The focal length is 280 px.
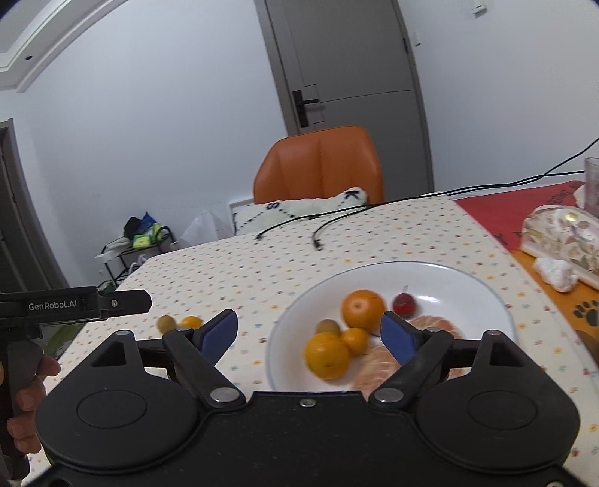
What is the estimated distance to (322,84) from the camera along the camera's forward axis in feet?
4.859

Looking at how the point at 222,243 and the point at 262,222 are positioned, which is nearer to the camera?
the point at 222,243

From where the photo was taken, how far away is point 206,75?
1447mm

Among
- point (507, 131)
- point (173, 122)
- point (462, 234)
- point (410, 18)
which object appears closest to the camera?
point (462, 234)

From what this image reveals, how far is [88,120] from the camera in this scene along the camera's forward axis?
150.4cm

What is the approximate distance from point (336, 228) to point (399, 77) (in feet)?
4.824

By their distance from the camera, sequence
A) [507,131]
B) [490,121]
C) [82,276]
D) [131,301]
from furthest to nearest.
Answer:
[82,276] → [490,121] → [507,131] → [131,301]

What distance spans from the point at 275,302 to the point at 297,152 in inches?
29.28

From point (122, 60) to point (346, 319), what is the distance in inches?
88.49

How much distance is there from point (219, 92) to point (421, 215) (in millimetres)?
1576

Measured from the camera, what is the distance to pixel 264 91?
151.0 cm

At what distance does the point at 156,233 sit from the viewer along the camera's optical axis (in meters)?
1.729

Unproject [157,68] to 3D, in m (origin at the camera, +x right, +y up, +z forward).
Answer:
(-1.018, 1.211, 1.397)

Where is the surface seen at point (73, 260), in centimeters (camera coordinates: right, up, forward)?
(-231.5, -12.5, 204.4)

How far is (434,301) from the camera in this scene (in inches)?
10.17

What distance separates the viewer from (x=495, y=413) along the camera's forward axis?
0.043m

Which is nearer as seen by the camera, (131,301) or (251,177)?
(131,301)

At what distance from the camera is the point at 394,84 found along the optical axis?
1.461 m

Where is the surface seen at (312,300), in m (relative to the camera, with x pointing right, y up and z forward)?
(0.004, -0.053, 0.282)

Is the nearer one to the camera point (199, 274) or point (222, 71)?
point (199, 274)

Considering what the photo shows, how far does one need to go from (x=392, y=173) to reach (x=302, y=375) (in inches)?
66.98

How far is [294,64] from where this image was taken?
142.5 centimetres

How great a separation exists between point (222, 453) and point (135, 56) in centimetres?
224.1
